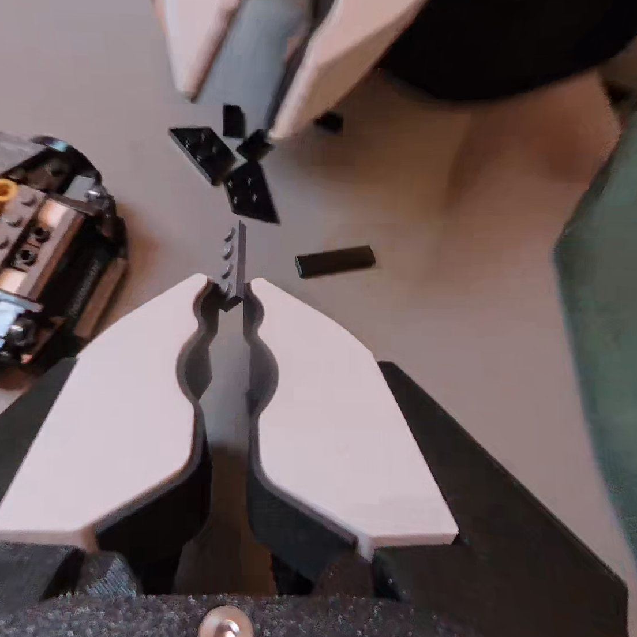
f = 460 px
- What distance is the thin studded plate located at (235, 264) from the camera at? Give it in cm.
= 13.6
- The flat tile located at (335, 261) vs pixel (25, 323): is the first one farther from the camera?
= Yes.
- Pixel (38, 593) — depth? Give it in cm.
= 5.1
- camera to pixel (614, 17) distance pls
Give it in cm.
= 28.3
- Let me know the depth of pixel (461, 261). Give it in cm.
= 20.9
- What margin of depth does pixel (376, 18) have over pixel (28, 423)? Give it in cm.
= 4.9
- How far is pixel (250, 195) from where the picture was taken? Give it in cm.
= 18.6
